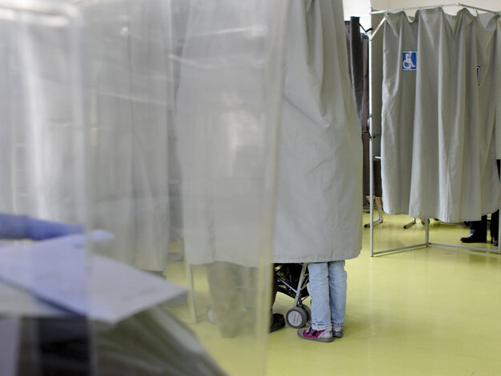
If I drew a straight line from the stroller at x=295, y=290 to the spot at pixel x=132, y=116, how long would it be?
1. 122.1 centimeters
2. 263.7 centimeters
2
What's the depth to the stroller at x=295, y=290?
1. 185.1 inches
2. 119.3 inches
1
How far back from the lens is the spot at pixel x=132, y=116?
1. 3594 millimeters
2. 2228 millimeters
2
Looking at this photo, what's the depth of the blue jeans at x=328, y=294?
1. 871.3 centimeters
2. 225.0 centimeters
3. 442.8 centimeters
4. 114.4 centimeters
3
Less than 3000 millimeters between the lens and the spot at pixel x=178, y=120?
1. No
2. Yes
2
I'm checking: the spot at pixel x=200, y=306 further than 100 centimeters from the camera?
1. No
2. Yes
2
